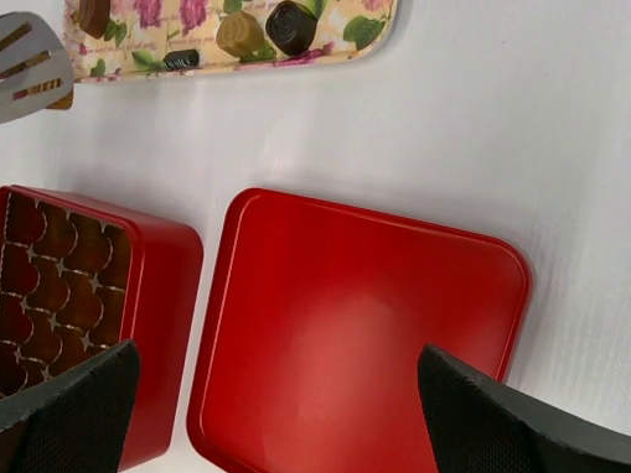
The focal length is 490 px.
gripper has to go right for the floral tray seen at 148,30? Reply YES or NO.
NO
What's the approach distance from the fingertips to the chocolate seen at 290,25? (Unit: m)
Roughly 0.214m.
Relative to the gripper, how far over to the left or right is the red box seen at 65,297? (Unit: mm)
Roughly 164mm left.
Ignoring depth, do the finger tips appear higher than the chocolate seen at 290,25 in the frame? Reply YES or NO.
NO.
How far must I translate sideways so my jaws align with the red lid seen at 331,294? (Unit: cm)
About 2.9cm right.
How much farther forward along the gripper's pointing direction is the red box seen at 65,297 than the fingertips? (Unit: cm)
It's 14.9cm.
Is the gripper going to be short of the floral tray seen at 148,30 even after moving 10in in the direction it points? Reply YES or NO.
YES
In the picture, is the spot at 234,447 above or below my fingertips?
The spot at 234,447 appears below the fingertips in the picture.
